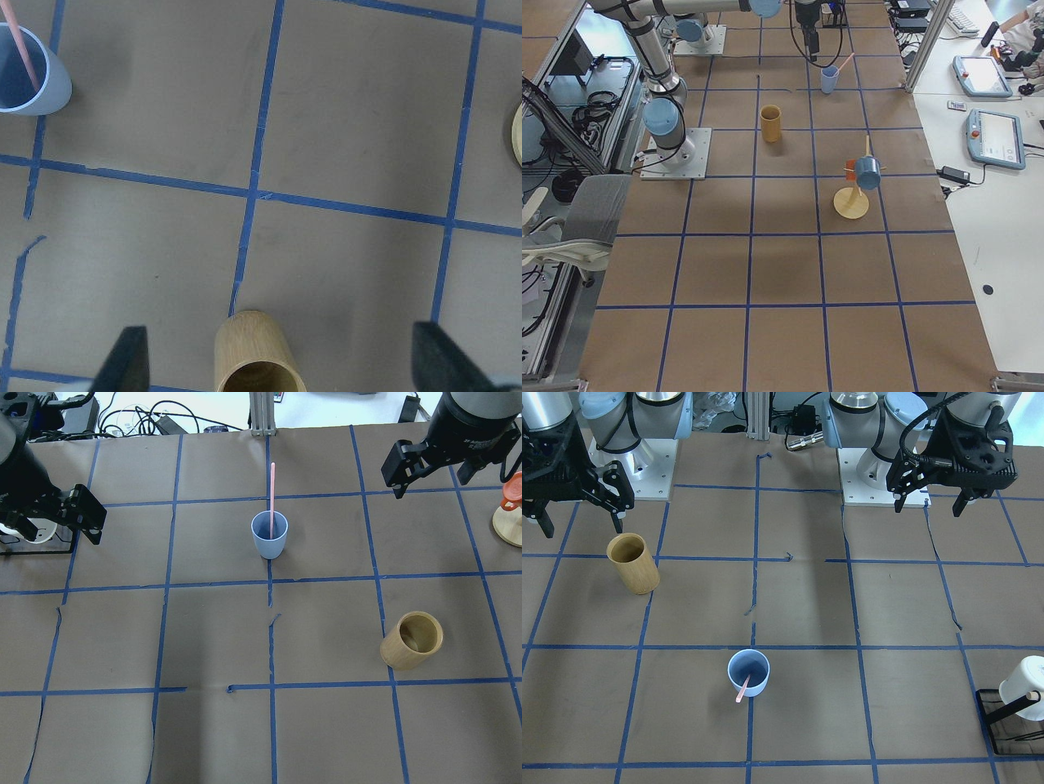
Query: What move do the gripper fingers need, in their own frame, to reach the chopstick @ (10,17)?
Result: About 209 millimetres left, 172 millimetres up and 217 millimetres forward.
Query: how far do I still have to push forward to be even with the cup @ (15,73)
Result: Around 309 millimetres to go.
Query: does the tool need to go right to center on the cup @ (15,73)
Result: no
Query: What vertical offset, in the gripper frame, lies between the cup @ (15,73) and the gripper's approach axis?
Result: The cup @ (15,73) is 139 millimetres up.
